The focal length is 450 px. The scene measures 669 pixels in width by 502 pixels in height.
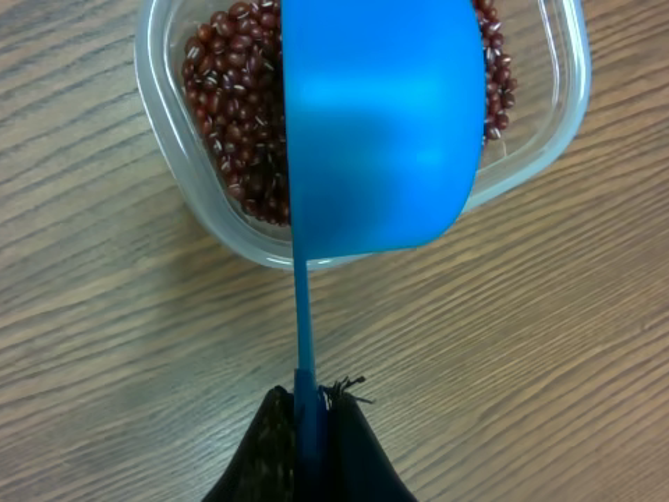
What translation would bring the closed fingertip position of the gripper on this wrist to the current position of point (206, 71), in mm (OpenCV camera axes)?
(-47, -103, 77)

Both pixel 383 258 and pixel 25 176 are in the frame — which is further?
pixel 383 258

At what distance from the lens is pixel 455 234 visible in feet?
0.838

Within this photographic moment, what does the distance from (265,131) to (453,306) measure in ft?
0.483

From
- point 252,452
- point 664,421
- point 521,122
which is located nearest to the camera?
point 252,452

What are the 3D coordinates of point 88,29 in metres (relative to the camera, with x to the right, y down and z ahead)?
(-0.107, -0.096, 0.191)

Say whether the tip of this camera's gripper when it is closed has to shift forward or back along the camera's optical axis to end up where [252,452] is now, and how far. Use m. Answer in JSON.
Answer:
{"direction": "back", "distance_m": 0.028}

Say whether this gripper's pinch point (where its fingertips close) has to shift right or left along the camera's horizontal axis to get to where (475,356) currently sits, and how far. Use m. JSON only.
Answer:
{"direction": "right", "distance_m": 0.087}

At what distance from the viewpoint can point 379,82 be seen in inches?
4.66

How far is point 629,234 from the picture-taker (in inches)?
11.40

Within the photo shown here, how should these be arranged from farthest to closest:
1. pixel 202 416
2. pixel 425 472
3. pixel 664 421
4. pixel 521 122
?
pixel 664 421, pixel 425 472, pixel 521 122, pixel 202 416

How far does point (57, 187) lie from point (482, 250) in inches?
8.66

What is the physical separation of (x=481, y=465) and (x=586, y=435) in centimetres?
8.0

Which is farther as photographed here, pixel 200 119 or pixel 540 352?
pixel 540 352

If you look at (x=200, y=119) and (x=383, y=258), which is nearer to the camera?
(x=200, y=119)

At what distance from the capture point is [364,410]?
10.10 inches

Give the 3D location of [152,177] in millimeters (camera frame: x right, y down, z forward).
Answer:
(-84, -34, 207)

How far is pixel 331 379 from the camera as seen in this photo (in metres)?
0.248

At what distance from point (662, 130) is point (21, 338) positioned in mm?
376

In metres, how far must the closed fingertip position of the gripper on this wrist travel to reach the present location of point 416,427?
0.193

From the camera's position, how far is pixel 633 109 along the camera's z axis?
276 mm

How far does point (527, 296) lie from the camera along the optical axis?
27.5 cm

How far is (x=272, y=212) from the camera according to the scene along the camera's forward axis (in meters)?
0.190

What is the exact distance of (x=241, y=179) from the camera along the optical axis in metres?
0.186

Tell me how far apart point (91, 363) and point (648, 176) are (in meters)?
0.338

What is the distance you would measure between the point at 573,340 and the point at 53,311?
0.971ft

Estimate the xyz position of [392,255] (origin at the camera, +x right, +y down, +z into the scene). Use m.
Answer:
(0.031, 0.003, 0.247)
